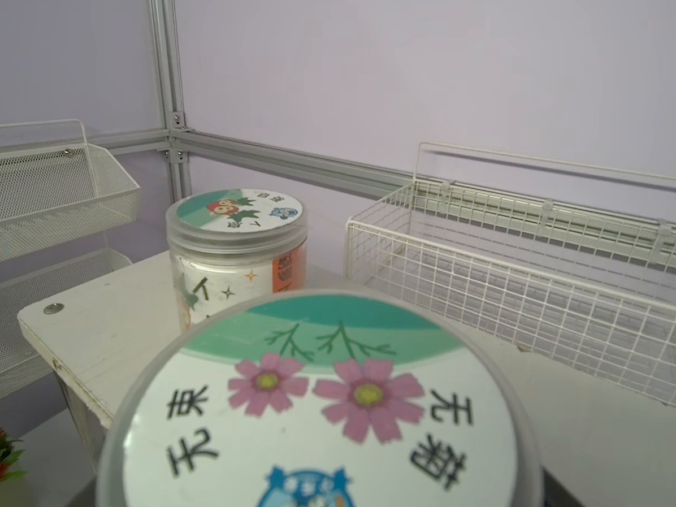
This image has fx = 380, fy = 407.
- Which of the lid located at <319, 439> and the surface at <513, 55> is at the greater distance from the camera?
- the surface at <513, 55>
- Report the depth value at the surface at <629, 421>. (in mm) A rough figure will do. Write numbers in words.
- two hundred twenty millimetres
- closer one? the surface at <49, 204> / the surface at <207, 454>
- the surface at <207, 454>
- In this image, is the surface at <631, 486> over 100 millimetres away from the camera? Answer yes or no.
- yes
